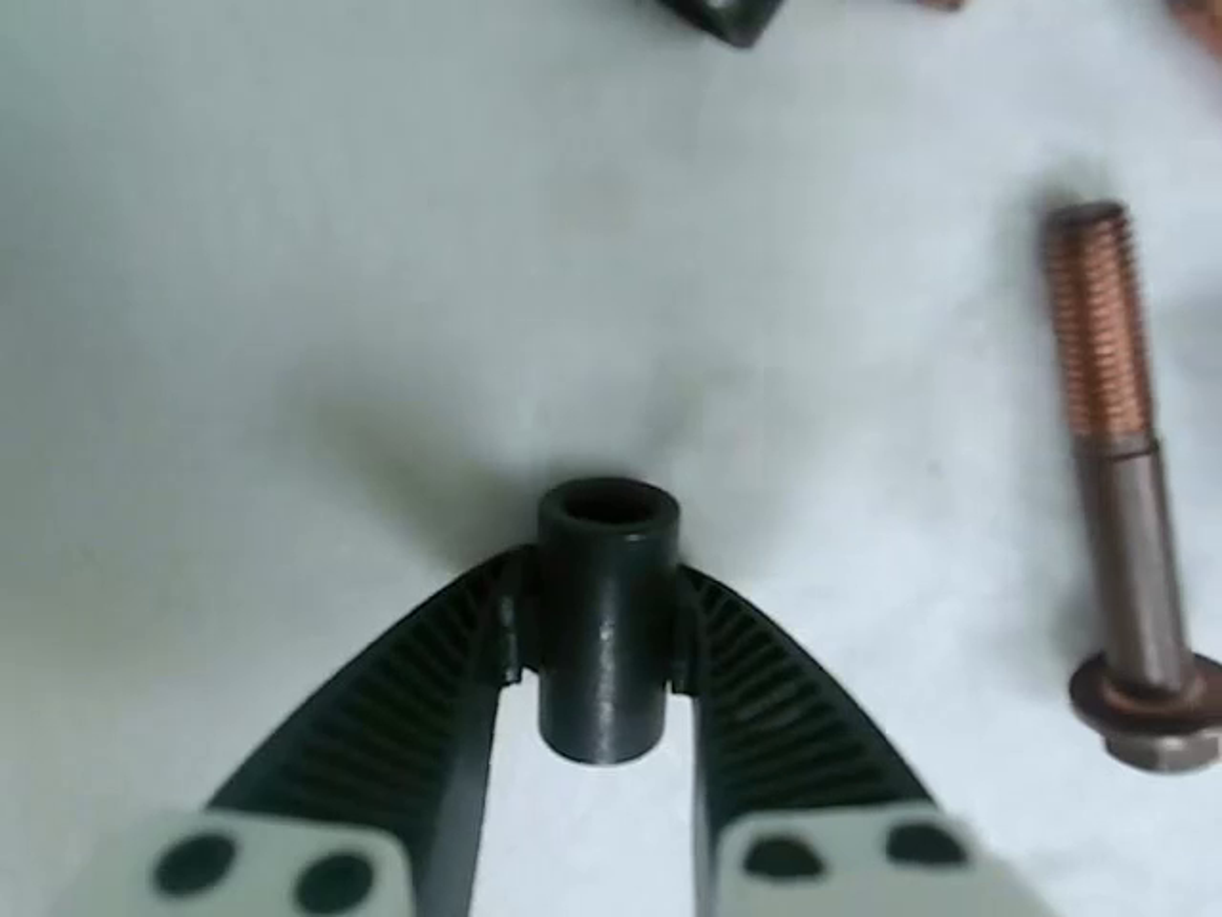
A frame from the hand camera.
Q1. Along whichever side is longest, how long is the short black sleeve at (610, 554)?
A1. 41 millimetres

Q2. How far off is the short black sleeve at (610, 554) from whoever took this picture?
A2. 112 millimetres

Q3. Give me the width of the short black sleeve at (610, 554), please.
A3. 19 millimetres

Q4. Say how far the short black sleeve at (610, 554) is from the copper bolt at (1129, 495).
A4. 69 millimetres

